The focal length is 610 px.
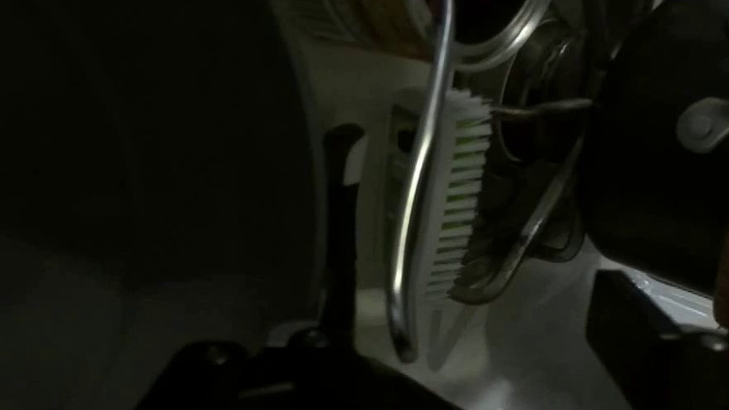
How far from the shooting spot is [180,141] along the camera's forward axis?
132 millimetres

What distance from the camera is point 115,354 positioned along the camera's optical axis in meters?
0.15

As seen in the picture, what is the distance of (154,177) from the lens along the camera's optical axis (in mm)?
136

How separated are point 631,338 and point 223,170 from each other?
102 millimetres

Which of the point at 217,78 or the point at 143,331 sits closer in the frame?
the point at 217,78

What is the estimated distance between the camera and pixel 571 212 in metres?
0.35

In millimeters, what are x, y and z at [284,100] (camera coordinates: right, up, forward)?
(-16, 21, 123)

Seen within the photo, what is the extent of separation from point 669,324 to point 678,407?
4.1 cm

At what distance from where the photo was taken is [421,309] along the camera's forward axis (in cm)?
32.8

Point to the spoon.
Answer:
(421, 143)

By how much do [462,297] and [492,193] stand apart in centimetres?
8.7

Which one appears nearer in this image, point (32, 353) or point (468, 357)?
point (32, 353)

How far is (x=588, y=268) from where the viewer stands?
18.74 inches

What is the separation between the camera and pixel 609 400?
1.316 feet

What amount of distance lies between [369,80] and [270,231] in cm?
10.7

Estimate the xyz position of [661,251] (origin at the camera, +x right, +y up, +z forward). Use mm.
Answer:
(155, -25, 318)

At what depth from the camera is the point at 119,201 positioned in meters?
0.14

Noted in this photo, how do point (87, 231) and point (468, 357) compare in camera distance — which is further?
point (468, 357)
